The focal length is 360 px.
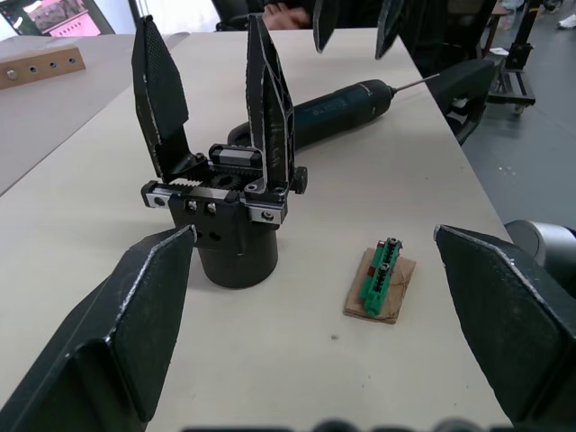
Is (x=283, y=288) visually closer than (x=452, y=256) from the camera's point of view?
No

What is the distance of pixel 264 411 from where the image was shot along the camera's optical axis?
15.0 centimetres

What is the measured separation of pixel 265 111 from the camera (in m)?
0.147

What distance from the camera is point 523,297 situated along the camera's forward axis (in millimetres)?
65

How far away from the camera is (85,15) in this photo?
39.39 inches

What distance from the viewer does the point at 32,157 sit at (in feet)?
1.110

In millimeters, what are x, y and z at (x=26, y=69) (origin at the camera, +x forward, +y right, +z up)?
(496, -366, 206)

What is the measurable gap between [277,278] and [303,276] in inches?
0.61

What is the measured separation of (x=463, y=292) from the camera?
0.086 meters

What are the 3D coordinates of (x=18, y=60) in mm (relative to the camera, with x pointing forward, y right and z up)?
(487, -370, 215)

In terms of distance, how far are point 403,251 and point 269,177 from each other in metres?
0.104

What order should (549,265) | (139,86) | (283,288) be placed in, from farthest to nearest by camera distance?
(549,265), (283,288), (139,86)

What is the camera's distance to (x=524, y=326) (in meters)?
0.065

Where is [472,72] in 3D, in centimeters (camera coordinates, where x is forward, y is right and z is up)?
(87.1, 47.3, 35.8)

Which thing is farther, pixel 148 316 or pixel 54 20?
pixel 54 20

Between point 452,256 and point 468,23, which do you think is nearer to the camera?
point 452,256

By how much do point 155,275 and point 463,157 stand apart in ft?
0.961

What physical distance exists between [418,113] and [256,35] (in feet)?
0.913

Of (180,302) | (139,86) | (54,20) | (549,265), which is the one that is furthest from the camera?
(54,20)

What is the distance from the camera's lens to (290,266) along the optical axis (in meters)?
0.215

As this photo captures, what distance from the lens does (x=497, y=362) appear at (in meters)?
0.073

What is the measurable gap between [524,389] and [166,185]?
0.162m

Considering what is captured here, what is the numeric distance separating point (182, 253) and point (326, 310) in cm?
12.0
